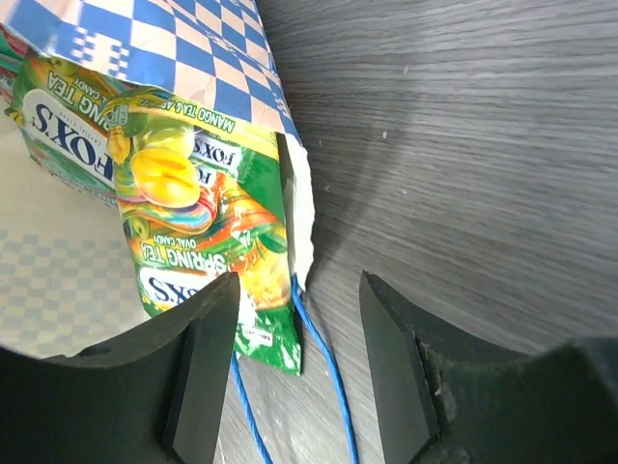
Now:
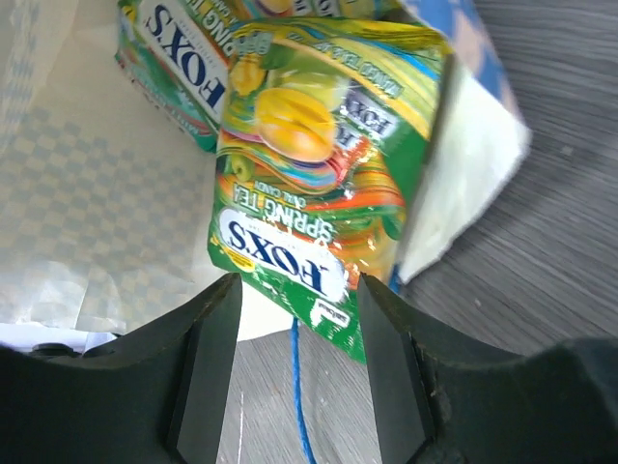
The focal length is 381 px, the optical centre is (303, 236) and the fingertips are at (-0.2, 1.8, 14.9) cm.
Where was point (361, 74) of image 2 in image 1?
[200, 120]
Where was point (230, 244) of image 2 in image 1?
[157, 298]
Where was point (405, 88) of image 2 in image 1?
[235, 121]
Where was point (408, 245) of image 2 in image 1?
[295, 253]
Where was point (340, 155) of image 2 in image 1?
[206, 193]
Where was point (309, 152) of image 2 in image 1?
[183, 198]
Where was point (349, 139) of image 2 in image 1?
[208, 177]
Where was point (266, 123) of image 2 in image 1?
[144, 182]
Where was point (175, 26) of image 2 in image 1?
[57, 119]
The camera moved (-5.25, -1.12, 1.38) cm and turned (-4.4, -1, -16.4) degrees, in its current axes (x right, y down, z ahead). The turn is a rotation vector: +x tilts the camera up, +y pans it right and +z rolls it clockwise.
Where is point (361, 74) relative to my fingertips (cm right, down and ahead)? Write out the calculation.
Match in image 1: (200, 120)
Lens distortion: small
With the camera's turn undone = (200, 120) rotated by (4.4, 1, 16.4) degrees = (246, 64)
Shift in x = 246 − 361 = -115 px
Pixels from centre = 246 − 303 = -57 px
Depth = (focal length × move right − pixels from centre × move ahead) ÷ shift = (381 × (-5.25) − (-57) × 1.38) ÷ (-115) = (-2000.25 − (-78.66)) ÷ (-115) = -1921.59 ÷ (-115) = 16.7 cm
Right of the camera = (x − centre x) × depth ÷ focal length = (361 − 303) × 16.7 ÷ 381 = 2.5 cm
Down from the camera = (y − centre y) × depth ÷ focal length = (74 − 236) × 16.7 ÷ 381 = -7.1 cm
From the fingertips = (right, down, depth) − fingertips = (2.5, -7.1, 16.7) − (-0.2, 1.8, 14.9) = (2.7, -8.9, 1.8) cm
Between the fingers? no
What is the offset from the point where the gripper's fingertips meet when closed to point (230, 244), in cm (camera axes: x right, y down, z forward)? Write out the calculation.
Match in image 1: (157, 298)
Lens distortion: small
With the camera's turn undone = (157, 298) rotated by (4.4, 1, 16.4) degrees = (158, 226)
Shift in x = 158 − 230 = -72 px
Pixels from centre = 158 − 303 = -145 px
Depth = (focal length × move right − pixels from centre × move ahead) ÷ shift = (381 × (-5.25) − (-145) × 1.38) ÷ (-72) = (-2000.25 − (-200.1)) ÷ (-72) = -1800.15 ÷ (-72) = 25.0 cm
Right of the camera = (x − centre x) × depth ÷ focal length = (230 − 303) × 25.0 ÷ 381 = -4.8 cm
Down from the camera = (y − centre y) × depth ÷ focal length = (244 − 236) × 25.0 ÷ 381 = 0.5 cm
From the fingertips = (right, down, depth) − fingertips = (-4.8, 0.5, 25.0) − (-0.2, 1.8, 14.9) = (-4.6, -1.3, 10.1) cm
Between the fingers? no
